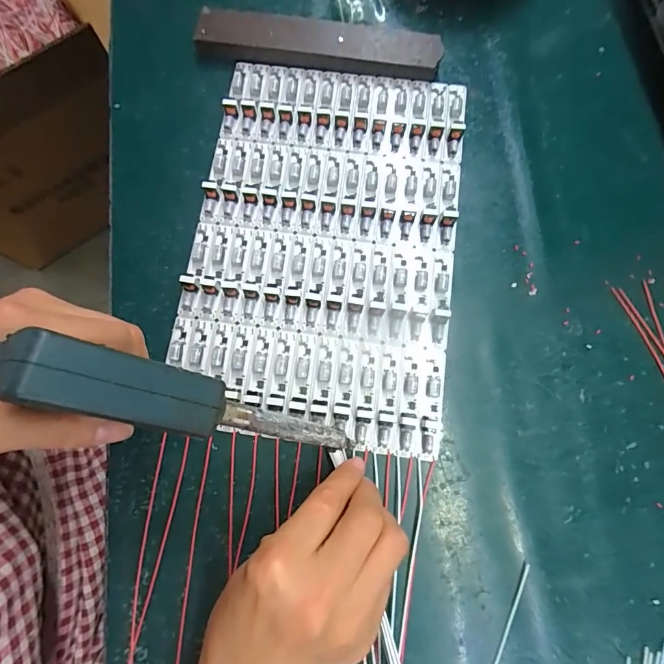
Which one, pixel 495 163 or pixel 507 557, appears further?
pixel 495 163

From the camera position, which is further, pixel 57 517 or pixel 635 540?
pixel 57 517

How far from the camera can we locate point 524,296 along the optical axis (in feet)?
0.950

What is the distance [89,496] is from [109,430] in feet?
0.419

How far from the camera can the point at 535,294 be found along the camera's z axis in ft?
0.950

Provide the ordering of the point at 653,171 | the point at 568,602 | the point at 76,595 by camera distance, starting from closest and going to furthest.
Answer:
the point at 568,602 → the point at 76,595 → the point at 653,171

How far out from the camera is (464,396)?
0.904ft

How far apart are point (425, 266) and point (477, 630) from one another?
0.236 m

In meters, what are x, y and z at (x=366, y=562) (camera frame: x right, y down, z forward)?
(0.017, 0.113, 0.195)

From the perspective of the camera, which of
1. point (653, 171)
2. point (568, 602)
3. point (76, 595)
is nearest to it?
point (568, 602)

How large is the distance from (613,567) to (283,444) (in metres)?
0.222

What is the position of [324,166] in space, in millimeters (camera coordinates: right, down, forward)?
(-6, -128, 309)

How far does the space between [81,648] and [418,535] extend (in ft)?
0.823

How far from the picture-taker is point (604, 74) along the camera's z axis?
327 millimetres

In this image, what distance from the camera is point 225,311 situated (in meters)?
0.284

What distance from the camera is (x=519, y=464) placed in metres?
0.264

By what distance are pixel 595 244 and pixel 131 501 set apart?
1.223 feet

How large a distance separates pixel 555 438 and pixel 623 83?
0.294 metres

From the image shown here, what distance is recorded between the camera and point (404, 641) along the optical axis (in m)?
0.241

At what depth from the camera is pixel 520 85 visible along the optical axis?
1.070 feet

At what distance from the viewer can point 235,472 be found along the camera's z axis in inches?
10.37

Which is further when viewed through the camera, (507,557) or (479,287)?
(479,287)

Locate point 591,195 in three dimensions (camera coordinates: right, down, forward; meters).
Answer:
(0.199, -0.104, 0.306)
